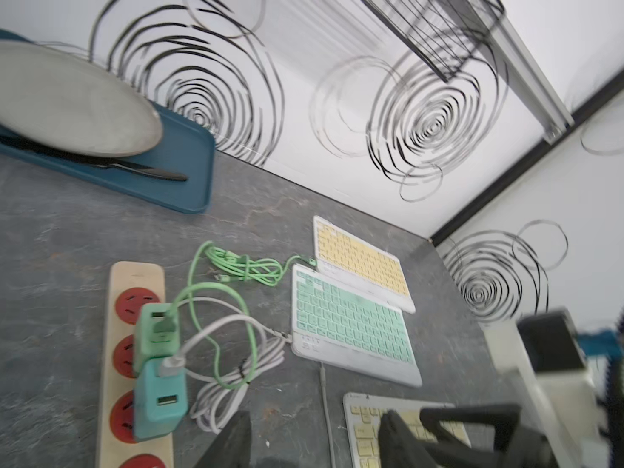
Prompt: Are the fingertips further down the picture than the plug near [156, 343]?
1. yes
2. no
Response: 1

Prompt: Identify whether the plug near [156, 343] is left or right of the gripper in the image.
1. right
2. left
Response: 2

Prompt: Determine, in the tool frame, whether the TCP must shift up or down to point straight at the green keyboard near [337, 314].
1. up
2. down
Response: 2

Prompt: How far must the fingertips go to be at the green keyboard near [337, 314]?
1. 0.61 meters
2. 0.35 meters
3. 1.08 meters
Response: 2

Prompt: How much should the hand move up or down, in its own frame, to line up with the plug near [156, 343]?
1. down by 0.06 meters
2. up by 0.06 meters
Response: 1

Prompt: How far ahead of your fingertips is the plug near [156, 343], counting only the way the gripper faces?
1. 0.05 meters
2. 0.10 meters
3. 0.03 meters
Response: 2

